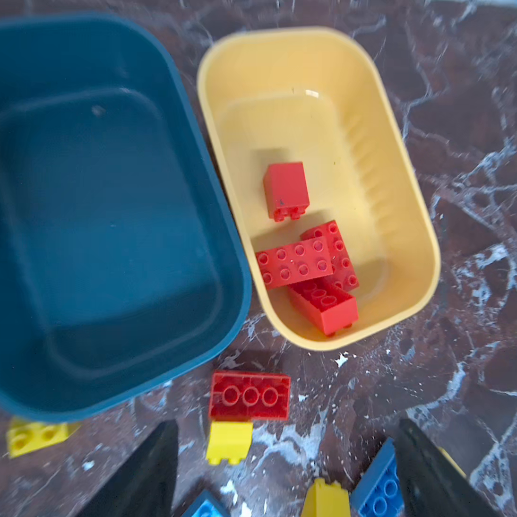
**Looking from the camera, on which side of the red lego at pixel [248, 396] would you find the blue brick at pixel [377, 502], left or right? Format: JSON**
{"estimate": "right"}

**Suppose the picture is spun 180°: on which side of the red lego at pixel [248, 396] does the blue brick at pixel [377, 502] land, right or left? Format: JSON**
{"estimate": "left"}

